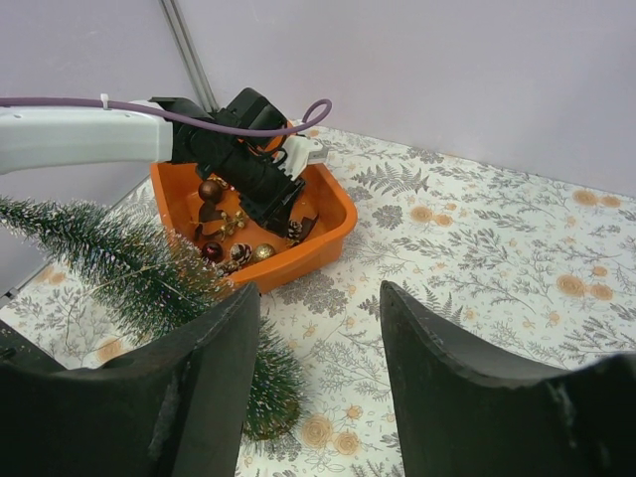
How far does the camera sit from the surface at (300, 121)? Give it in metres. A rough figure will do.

0.95

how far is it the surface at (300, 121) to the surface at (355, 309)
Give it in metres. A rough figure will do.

0.54

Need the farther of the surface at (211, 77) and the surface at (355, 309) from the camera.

surface at (211, 77)

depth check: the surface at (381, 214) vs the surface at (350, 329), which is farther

surface at (381, 214)

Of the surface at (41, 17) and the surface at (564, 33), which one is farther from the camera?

surface at (41, 17)

